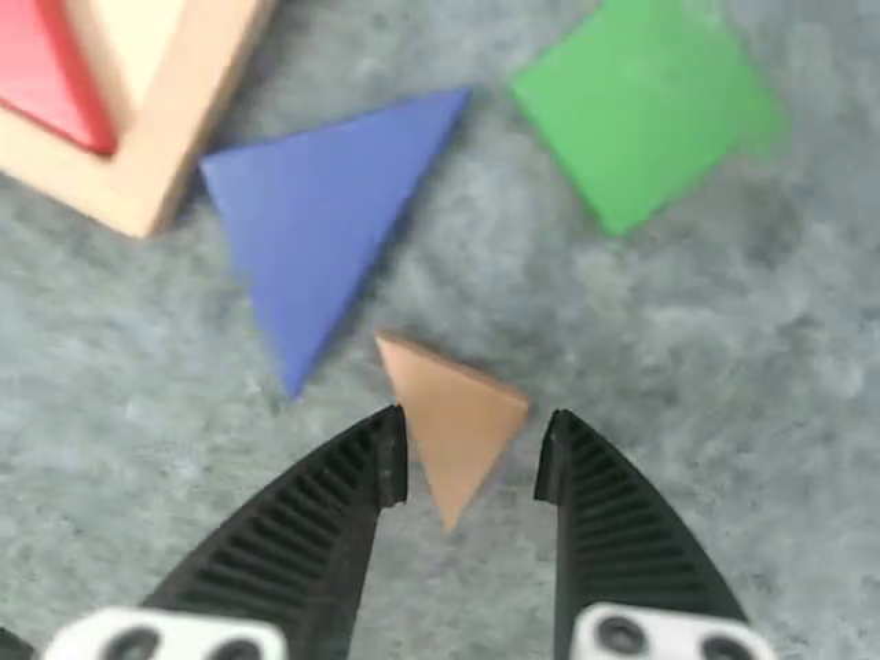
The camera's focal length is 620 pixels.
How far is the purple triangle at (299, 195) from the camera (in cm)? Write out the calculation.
Physical span ≈ 3.3 cm
Endpoints: (223, 151), (382, 244)
Span in pixels = √((382 - 223)² + (244 - 151)²) = 184 px
Depth = focal length × physical span / span in pixels = 620 × 3.3 / 184 = 11.1 cm
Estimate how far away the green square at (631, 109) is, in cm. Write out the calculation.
Physical span ≈ 3.9 cm
Endpoints: (557, 156), (737, 44)
Span in pixels = √((737 - 557)² + (156 - 44)²) = 212 px
Depth = focal length × physical span / span in pixels = 620 × 3.9 / 212 = 11.4 cm
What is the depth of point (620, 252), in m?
0.13
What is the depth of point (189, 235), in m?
0.12
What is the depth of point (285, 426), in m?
0.14
